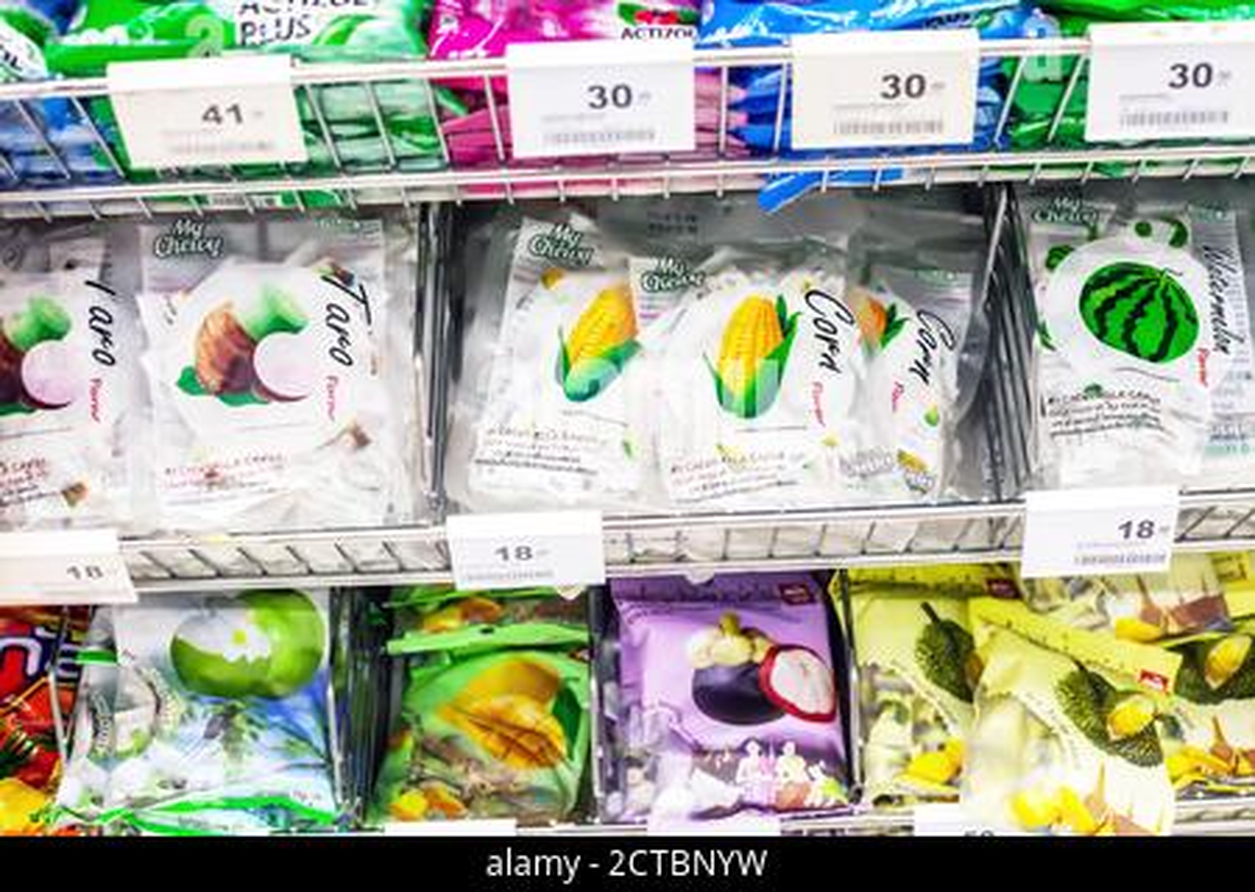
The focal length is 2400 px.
How wide should I open the fingers to get around the watermelon flavor candy packet at 1128,333? Give it in metres. 0.106 meters
How wide should I open the fingers to get around the purple packaging? Give it in metres. 0.120 meters
How far into the scene is the watermelon flavor candy packet at 1128,333, counting from the camera? Give it in metres. 1.196 meters
Could you work out the distance between the price tag holder at 207,112 and the purple packaging at 726,698? Give it in metres. 0.452 meters
Ranking the price tag holder at 207,112 and the purple packaging by distance from the camera, which comes out farther? the purple packaging
